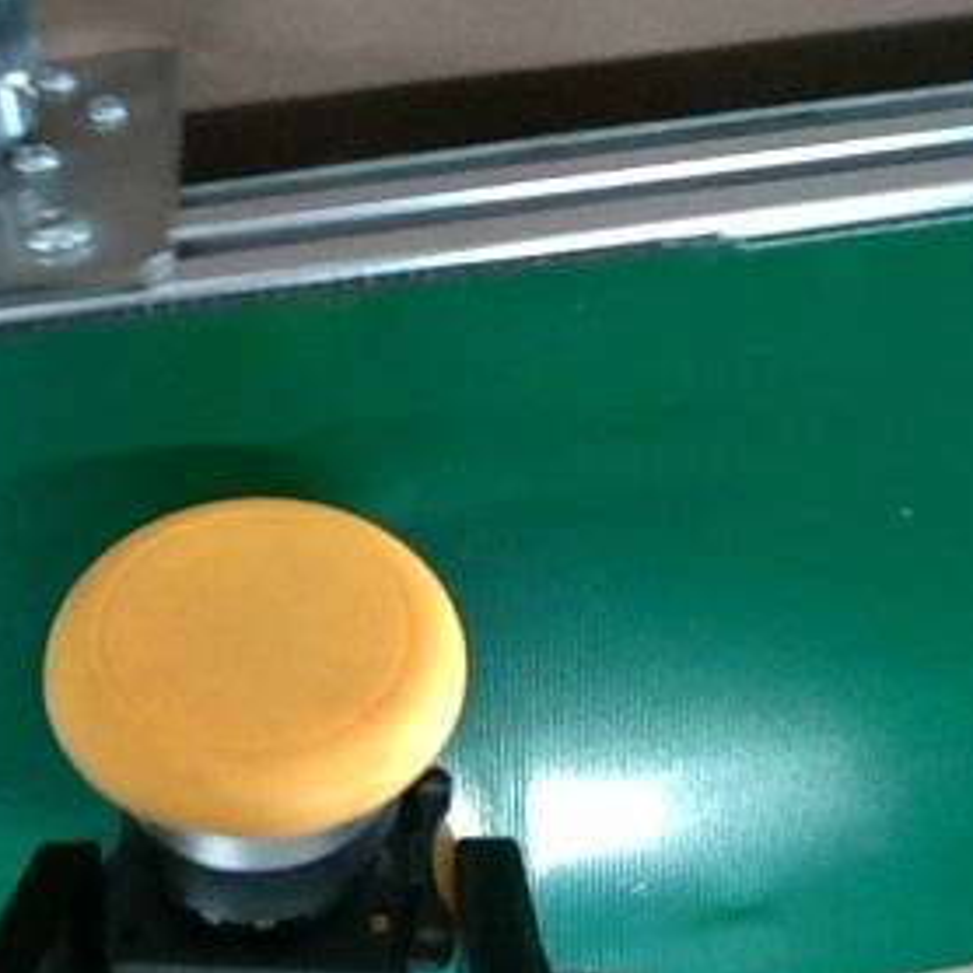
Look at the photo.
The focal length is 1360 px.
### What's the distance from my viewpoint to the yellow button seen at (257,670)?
12.2 centimetres

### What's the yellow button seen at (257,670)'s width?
3.8 centimetres

